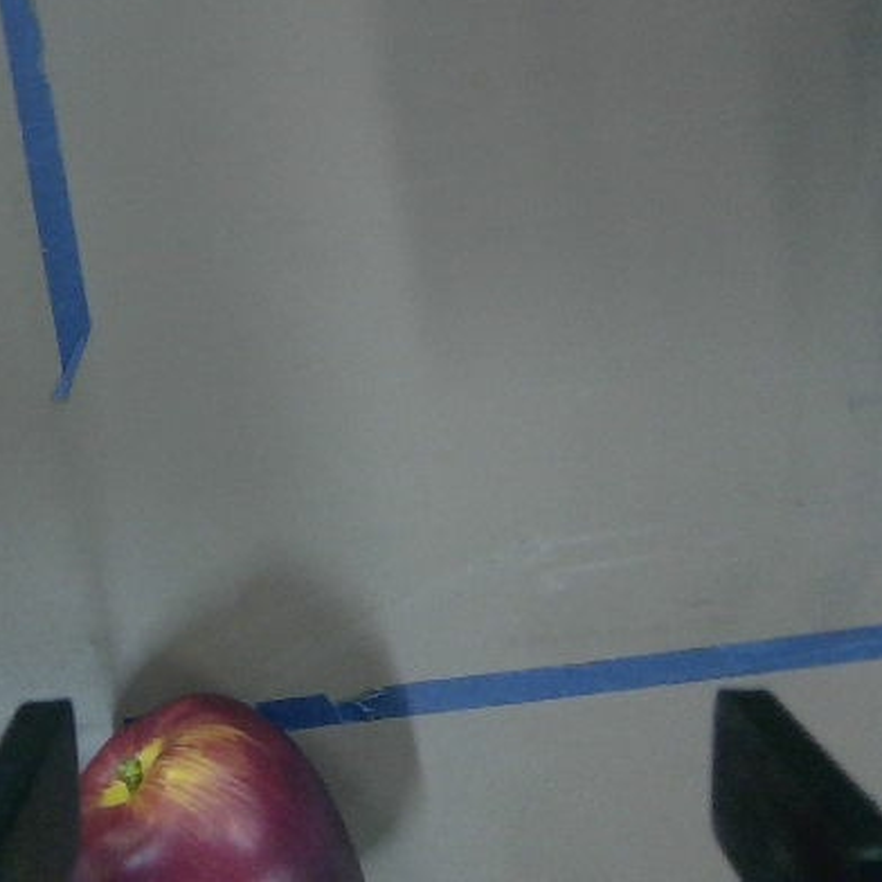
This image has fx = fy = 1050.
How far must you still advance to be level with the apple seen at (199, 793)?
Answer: Approximately 0.090 meters
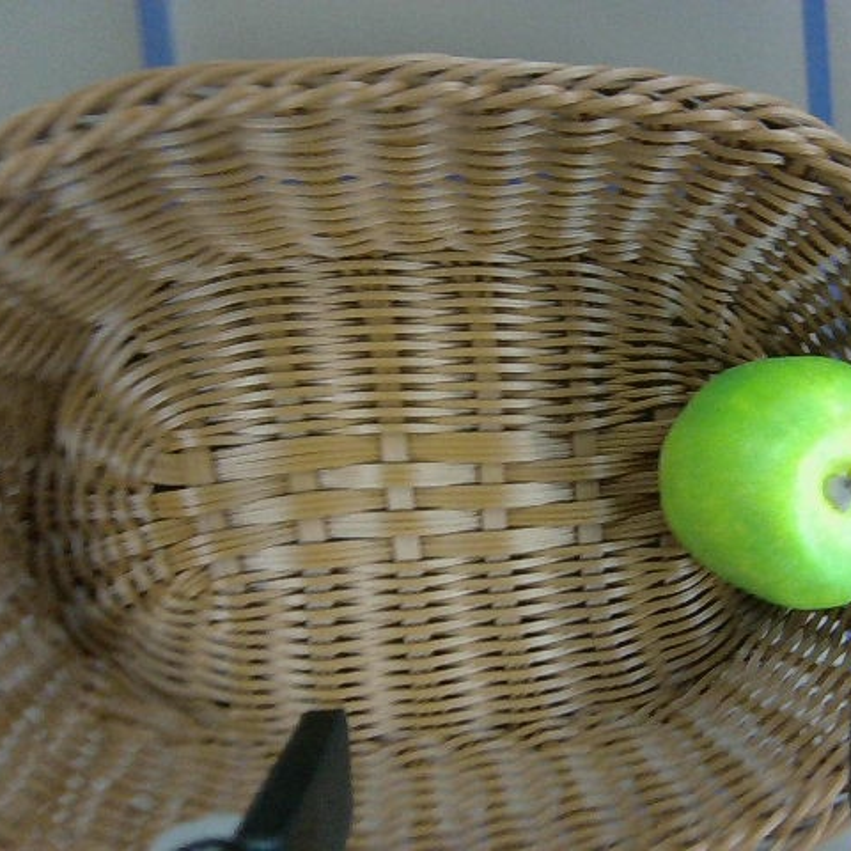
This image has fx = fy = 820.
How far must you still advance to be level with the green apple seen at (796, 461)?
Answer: Approximately 0.085 meters
